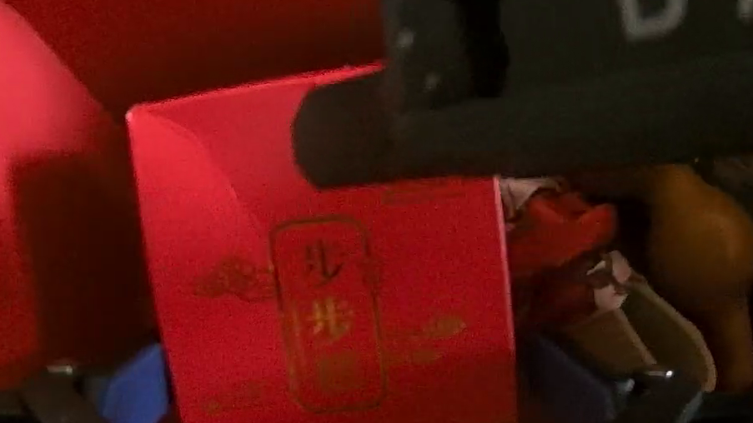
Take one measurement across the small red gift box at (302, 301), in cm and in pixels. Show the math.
Real size ≈ 7.5 cm
Edges: (158, 324), (506, 270)
Size in the image = √((506 − 158)² + (324 − 270)²) = 352 px
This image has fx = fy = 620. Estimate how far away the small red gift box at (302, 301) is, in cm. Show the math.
Depth = focal length × real size / size in the image = 620 × 7.5 / 352 = 13.2 cm
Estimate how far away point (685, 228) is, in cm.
17.2
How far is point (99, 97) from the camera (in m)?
0.199
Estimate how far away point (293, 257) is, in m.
0.128
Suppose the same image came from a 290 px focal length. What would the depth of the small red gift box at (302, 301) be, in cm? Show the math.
Depth = focal length × real size / size in the image = 290 × 7.5 / 352 = 6.2 cm
